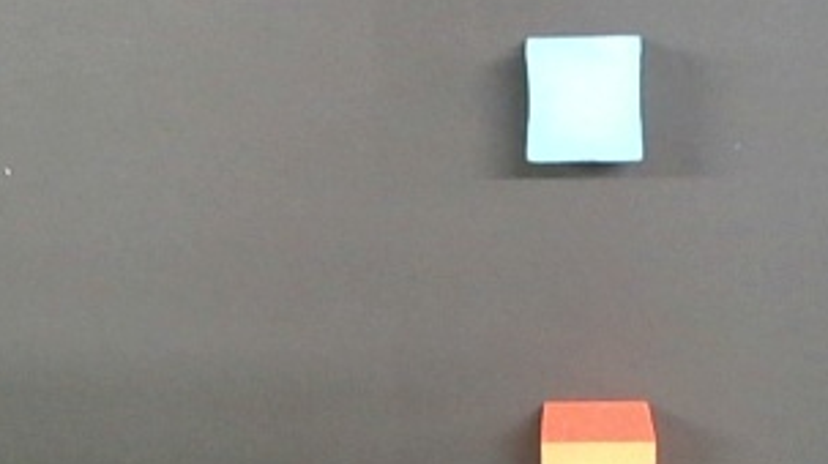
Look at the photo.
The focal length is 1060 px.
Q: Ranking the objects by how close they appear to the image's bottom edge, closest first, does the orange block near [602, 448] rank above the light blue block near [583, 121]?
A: yes
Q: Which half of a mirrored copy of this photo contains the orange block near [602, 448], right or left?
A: left
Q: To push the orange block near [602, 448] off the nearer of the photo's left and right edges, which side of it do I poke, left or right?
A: left
